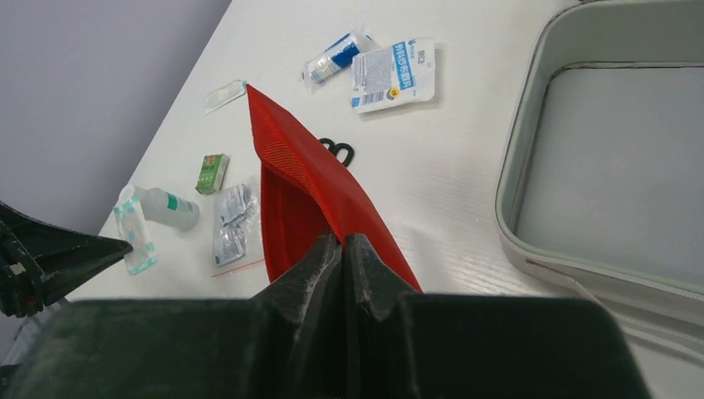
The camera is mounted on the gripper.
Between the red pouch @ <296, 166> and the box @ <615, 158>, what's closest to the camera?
The red pouch is closer to the camera.
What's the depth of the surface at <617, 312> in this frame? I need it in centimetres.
I'd estimate 26.6 centimetres.
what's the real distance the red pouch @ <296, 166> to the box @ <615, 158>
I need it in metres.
That's roughly 0.293 metres.
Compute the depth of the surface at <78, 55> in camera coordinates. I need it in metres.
0.587 metres, roughly.
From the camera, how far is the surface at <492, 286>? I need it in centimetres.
The camera is 31.8 centimetres from the surface at <492, 286>.
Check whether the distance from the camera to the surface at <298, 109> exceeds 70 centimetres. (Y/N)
N
